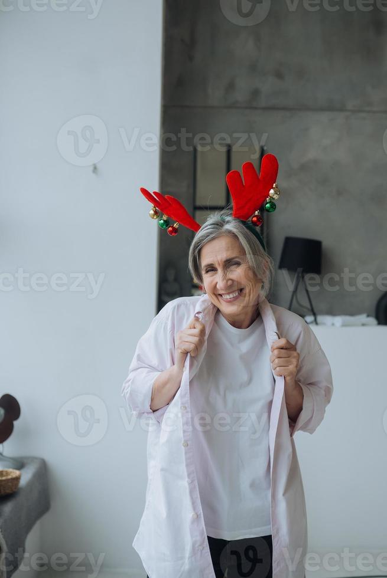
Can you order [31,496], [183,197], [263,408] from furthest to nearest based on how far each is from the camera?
[183,197], [31,496], [263,408]

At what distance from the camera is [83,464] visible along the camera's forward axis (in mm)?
3016

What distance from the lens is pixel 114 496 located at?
3.03 m

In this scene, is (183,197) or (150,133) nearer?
(150,133)

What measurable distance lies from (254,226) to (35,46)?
2.01m

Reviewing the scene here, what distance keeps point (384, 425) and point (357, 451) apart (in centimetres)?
24

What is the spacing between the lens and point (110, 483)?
3.03 meters

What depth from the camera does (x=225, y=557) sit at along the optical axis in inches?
64.0

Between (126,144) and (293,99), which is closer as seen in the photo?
(126,144)

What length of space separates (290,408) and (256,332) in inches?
10.4

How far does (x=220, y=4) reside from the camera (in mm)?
4129

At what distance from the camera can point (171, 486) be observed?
159 cm

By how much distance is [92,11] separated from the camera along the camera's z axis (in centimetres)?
300

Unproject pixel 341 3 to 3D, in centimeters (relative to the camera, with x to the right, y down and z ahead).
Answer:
(118, -228, 418)

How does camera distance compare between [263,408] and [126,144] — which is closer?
[263,408]

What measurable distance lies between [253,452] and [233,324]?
16.2 inches

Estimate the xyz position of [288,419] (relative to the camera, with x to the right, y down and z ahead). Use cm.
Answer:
(29, 41, 163)

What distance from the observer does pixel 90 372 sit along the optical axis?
3.01 meters

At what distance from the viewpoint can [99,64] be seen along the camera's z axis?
3006 mm

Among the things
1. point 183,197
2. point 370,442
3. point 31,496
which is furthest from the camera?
point 183,197

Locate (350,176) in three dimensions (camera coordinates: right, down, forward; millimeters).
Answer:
(1246, -901, 4180)

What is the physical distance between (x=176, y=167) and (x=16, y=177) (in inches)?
57.9

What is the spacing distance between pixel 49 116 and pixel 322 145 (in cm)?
219
